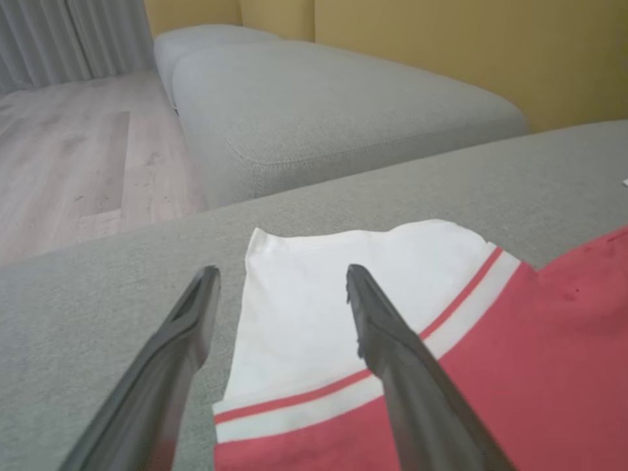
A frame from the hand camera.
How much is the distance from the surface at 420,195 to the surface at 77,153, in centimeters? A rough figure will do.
They're about 159 cm apart.
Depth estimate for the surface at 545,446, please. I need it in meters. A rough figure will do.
Somewhere near 0.12 m.
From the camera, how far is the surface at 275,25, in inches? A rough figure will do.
About 65 in.
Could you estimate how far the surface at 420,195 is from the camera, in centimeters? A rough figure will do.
Around 27 cm.
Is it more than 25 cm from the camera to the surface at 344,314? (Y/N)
N.
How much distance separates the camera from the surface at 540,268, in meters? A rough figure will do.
Maybe 0.19 m.
